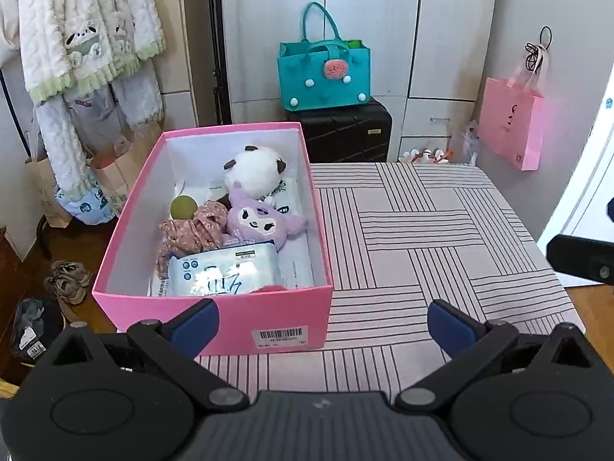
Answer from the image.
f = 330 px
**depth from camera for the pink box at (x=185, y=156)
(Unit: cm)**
45.6

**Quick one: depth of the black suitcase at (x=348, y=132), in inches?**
41.8

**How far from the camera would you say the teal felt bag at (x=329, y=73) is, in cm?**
94.2

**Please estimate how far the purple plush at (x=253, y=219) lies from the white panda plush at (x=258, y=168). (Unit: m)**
0.073

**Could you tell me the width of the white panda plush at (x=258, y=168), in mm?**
75

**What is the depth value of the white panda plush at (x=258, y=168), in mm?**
416

